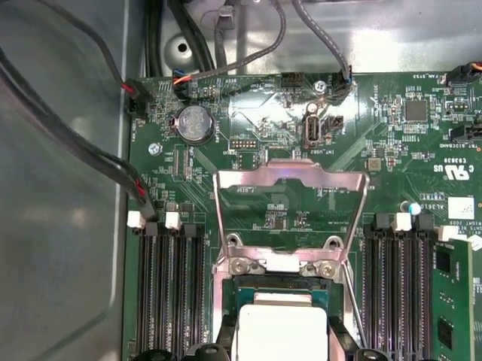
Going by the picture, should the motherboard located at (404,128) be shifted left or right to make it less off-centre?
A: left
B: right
A
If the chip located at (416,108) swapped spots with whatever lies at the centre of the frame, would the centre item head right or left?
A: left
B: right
B
